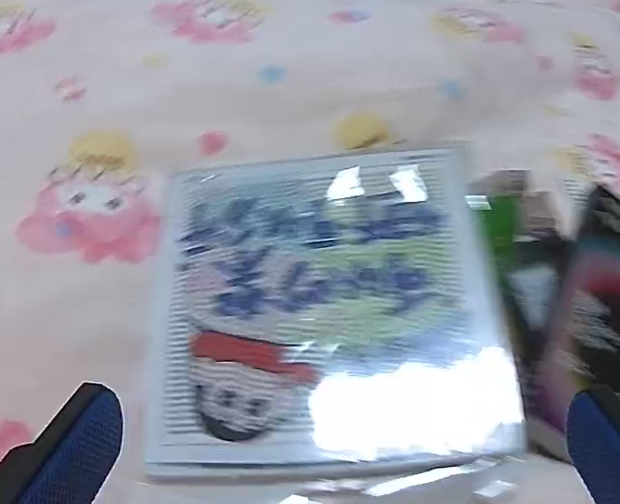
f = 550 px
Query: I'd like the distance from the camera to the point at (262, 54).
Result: 38.6cm.
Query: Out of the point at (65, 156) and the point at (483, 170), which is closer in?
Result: The point at (65, 156).
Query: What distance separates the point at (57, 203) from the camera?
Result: 27.5cm.
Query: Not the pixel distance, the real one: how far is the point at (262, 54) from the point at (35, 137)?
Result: 17.6cm.
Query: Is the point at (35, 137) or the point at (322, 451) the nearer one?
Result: The point at (322, 451).
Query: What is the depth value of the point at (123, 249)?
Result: 27.0cm.
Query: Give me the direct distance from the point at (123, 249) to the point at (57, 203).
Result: 4.9cm.
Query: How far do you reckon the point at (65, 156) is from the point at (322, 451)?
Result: 21.5cm.
